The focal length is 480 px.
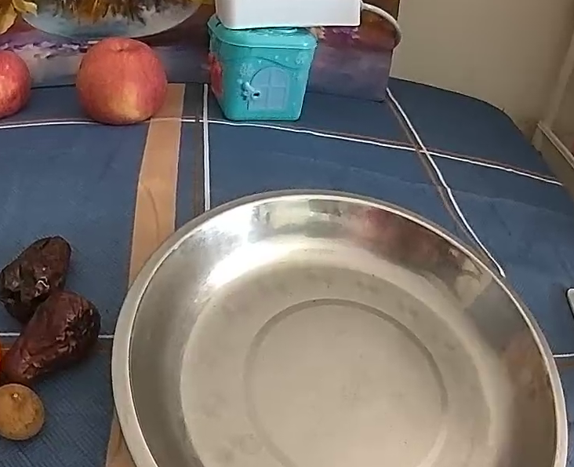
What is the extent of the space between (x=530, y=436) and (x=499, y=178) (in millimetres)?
278

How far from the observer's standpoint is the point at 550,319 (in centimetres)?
30.5

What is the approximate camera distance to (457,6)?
20.10 inches

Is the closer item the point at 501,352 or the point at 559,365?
the point at 501,352

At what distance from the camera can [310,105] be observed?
45.4cm

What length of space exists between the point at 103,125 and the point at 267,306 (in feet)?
0.715

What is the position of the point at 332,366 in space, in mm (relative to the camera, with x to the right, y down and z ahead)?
(25, 66, 241)

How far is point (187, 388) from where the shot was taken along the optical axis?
0.693 feet

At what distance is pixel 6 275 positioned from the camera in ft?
0.693

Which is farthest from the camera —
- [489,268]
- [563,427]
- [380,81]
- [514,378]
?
[380,81]

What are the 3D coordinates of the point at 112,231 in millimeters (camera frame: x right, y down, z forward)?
(-104, -3, 277)

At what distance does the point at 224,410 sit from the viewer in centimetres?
20.8

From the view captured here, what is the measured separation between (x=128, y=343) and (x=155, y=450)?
1.96 inches

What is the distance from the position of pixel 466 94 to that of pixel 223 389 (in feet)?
1.713

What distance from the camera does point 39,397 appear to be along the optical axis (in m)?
0.193

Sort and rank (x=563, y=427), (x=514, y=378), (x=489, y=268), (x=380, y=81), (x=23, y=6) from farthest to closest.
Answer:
(x=380, y=81), (x=23, y=6), (x=489, y=268), (x=514, y=378), (x=563, y=427)

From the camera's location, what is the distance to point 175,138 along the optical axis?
364 millimetres

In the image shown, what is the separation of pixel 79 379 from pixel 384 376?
15.6cm

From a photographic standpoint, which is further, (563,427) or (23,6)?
(23,6)

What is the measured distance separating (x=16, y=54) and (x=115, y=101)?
0.416 ft

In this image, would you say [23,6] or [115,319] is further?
[23,6]

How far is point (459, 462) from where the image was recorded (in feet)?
0.697

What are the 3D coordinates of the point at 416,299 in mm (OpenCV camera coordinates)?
(79, 36, 284)
